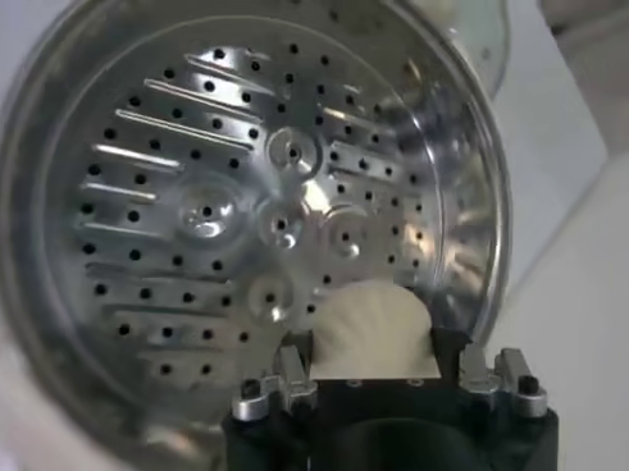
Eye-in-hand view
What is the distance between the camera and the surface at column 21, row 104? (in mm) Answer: 195
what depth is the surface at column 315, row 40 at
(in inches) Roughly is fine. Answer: 12
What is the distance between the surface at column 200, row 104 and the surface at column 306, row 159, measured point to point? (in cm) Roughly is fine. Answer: 8
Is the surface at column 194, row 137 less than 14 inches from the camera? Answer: Yes.
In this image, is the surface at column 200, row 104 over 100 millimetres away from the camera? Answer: Yes.
